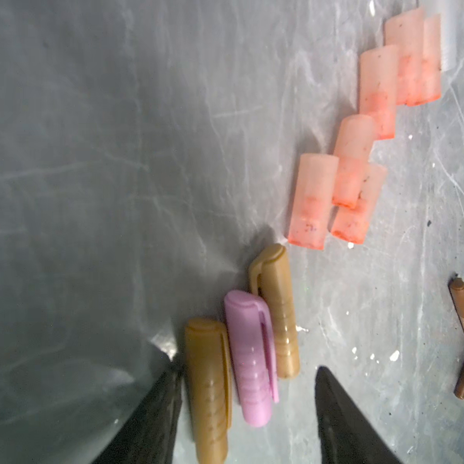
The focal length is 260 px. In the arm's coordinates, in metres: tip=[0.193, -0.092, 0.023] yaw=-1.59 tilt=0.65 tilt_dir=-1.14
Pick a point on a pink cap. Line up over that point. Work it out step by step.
Pink cap: pixel (250, 358)
Spot straight below the gripper: (232, 369)
Error right in the image ~ 0.006 m
Error up in the image ~ 0.003 m
Image right, in the arm's axes = (cos(yaw), sin(yaw)) = (cos(-1.59), sin(-1.59)) = (-0.019, -1.000)
Image up, in the arm's axes = (-sin(yaw), cos(yaw)) = (1.000, -0.019)
Move = error right * image right + error up * image up = 0.006 * (-0.019, -1.000) + 0.003 * (1.000, -0.019) = (0.003, -0.006) m
Goal = tip + move = (0.193, -0.092) + (0.003, -0.006) = (0.196, -0.098) m
Distance to move = sqrt(0.003**2 + (-0.006)**2) = 0.007 m
Lined up already (within 0.02 m)? 0.007 < 0.02, so yes
